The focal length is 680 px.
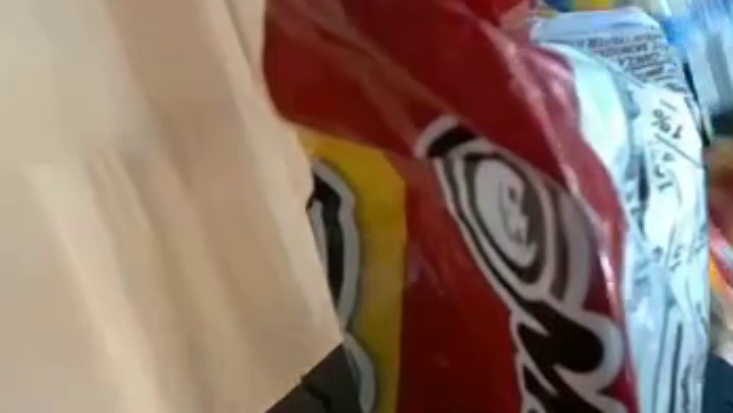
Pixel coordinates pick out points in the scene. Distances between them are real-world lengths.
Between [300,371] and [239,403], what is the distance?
1.07 inches

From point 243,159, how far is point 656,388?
240 mm

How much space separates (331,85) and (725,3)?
26.1 cm

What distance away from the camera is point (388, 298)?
0.197 ft

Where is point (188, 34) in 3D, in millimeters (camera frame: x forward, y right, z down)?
(273, -68, -67)

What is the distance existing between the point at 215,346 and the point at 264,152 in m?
0.079

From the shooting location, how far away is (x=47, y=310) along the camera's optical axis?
0.813 feet

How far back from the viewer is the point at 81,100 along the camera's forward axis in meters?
0.255

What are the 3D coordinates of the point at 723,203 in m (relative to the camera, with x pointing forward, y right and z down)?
(0.305, 0.168, -0.001)

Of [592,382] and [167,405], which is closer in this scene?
[592,382]

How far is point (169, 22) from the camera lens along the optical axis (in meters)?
0.270

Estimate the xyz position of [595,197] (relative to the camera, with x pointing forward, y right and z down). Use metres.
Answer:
(0.054, 0.018, -0.001)

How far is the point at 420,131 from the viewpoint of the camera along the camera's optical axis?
0.193 feet

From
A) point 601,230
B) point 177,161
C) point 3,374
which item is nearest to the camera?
point 601,230

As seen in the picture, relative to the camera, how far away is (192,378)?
0.269m

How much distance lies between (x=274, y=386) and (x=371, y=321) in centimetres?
23.4

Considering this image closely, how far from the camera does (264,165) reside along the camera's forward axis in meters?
0.284

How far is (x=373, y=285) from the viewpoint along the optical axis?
61 mm

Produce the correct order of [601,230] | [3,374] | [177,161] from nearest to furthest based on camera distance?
[601,230] → [3,374] → [177,161]

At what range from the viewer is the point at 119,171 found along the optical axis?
0.260 m

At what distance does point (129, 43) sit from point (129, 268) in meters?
0.084

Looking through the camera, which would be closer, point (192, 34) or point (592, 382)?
point (592, 382)

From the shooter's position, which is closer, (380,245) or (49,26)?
(380,245)
